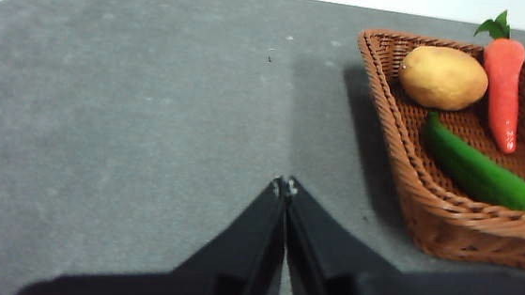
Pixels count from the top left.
Q: On screen, is the pepper positioned down or up compared with the orange-yellow fruit seen at [443, 78]?
A: Down
Q: Which way must the carrot move to reach the basket seen at [420, 189], left or right?
A: Left
Q: which direction in depth does the orange-yellow fruit seen at [443, 78] travel to get to the basket seen at [420, 189]: farther from the camera or closer to it?
A: Closer
Q: In the image, is the basket seen at [420, 189] down or up with respect to the orange-yellow fruit seen at [443, 78]?
A: Down
Q: Looking at the gripper camera image, is the orange-yellow fruit seen at [443, 78] narrower than 20 centimetres?
A: Yes
Q: Tell me whether the basket seen at [420, 189] has to head closer to the camera or farther from the camera to reach the carrot.
A: Farther
